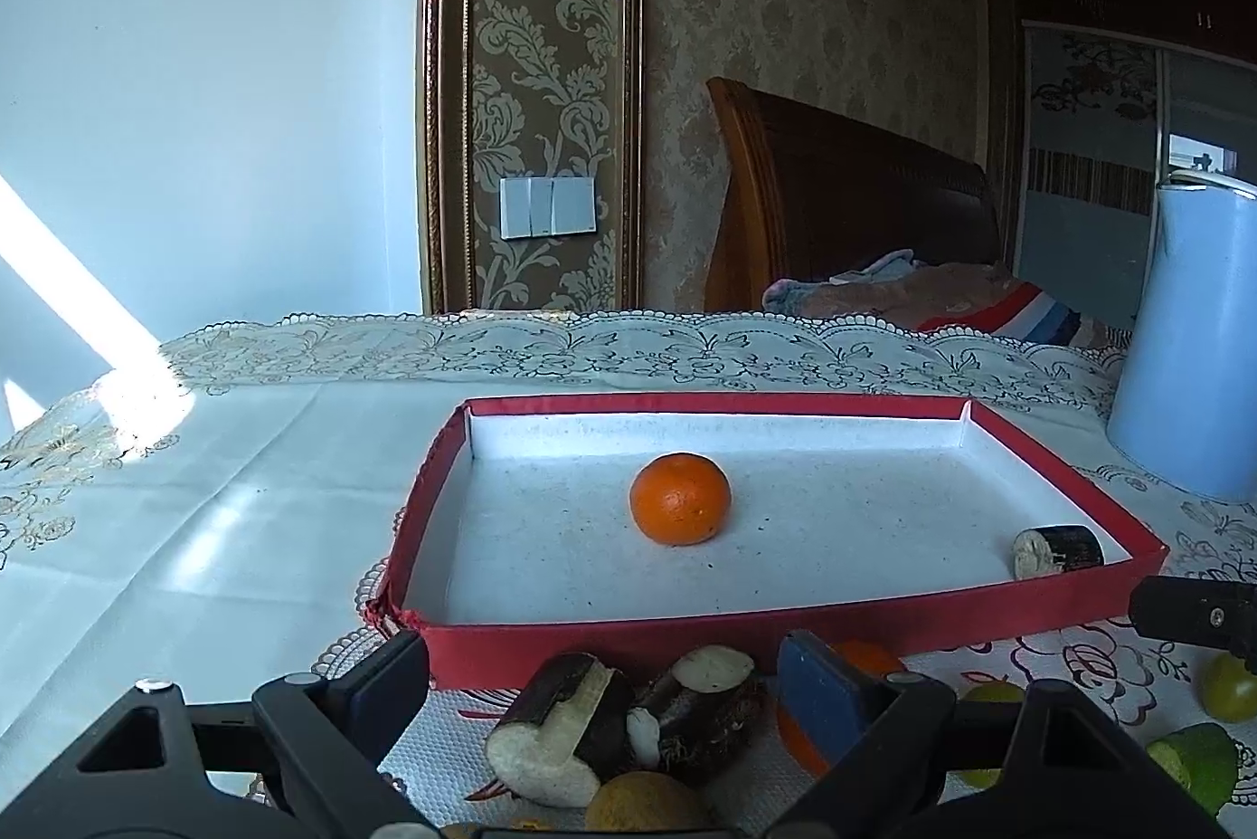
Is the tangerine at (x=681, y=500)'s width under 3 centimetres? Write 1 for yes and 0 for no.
0
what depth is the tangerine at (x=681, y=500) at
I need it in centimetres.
Roughly 28.1 centimetres from the viewpoint.
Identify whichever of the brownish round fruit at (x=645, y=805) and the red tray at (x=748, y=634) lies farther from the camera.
The red tray.
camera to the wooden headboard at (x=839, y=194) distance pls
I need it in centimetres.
Roughly 139.5 centimetres from the viewpoint.
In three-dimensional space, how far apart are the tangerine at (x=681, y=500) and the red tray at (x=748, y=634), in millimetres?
That's roughly 89 millimetres.
